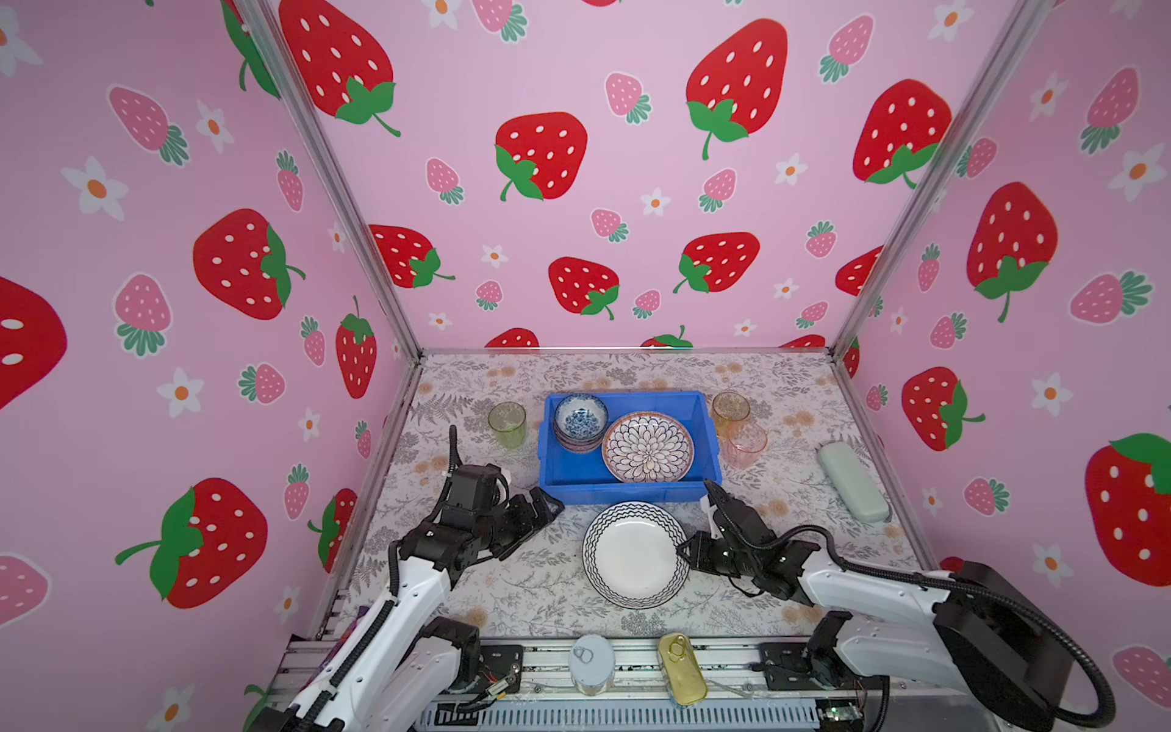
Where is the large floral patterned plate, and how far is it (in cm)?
(641, 448), 102.7 cm
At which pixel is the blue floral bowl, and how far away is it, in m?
(580, 416), 1.008 m
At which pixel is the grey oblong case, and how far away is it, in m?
(840, 462), 0.982 m
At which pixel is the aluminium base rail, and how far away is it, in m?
(517, 688), 0.729 m
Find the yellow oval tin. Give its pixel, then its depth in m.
(690, 687), 0.696 m
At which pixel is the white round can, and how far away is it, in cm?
(592, 658), 71.7 cm
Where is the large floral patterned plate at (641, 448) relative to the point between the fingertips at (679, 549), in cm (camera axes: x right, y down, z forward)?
-6.2, -18.0, 15.6
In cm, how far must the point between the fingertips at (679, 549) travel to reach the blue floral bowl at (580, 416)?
35.0
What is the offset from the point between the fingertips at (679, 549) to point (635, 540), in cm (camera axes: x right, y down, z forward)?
-8.6, -1.2, 2.2
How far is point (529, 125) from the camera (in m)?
0.842
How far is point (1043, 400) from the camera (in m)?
0.684
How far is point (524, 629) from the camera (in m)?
0.798
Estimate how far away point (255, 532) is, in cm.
70.9
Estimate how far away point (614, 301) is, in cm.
116.1
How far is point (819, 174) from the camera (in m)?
0.916
